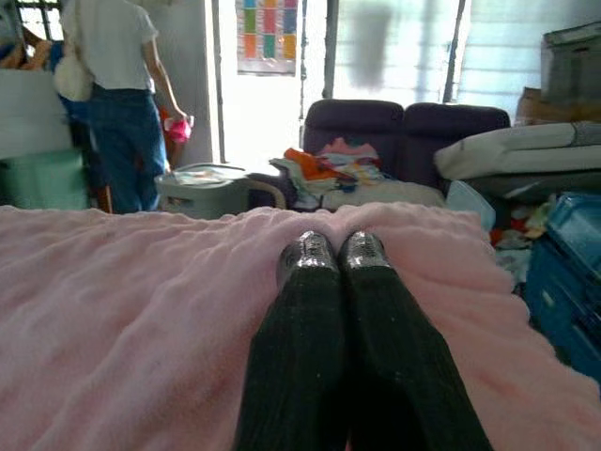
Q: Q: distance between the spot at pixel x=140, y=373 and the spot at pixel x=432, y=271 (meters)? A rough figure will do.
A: 0.09 m
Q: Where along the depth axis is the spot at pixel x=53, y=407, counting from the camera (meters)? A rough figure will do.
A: 0.10 m
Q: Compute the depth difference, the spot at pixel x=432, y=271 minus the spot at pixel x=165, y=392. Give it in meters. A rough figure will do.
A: 0.04 m
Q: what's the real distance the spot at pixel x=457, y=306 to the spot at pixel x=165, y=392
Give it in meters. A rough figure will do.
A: 0.09 m
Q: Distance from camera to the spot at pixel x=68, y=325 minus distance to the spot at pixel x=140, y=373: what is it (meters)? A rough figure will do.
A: 0.03 m
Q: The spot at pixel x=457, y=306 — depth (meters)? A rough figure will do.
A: 0.12 m
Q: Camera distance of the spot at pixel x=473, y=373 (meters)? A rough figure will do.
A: 0.10 m
